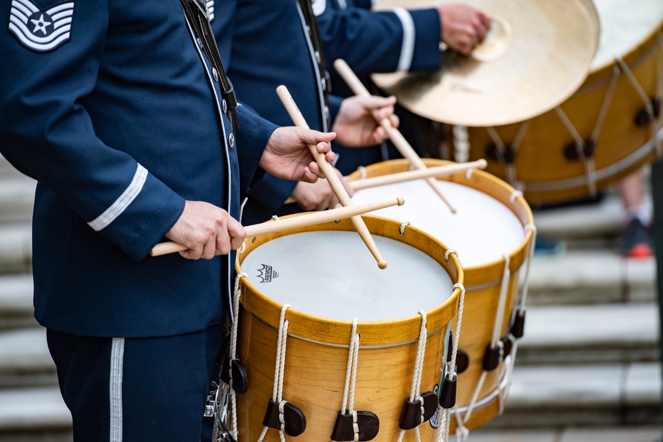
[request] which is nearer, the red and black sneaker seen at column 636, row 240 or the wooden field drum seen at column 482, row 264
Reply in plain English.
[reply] Of the red and black sneaker seen at column 636, row 240 and the wooden field drum seen at column 482, row 264, the lower depth value goes to the wooden field drum.
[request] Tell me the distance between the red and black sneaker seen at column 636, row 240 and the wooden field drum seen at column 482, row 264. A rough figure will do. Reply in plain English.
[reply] distance from the red and black sneaker seen at column 636, row 240 to the wooden field drum seen at column 482, row 264 is roughly 5 feet
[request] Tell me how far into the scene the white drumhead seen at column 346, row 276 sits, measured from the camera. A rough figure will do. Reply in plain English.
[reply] Seen from the camera, the white drumhead seen at column 346, row 276 lies at a depth of 6 feet.
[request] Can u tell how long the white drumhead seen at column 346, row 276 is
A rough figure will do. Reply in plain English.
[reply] Measured end to end, the white drumhead seen at column 346, row 276 is approximately 1 foot.
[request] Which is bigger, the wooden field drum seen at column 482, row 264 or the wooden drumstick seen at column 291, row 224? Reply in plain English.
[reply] Between the wooden drumstick seen at column 291, row 224 and the wooden field drum seen at column 482, row 264, the one that would be longer end to end is the wooden field drum.
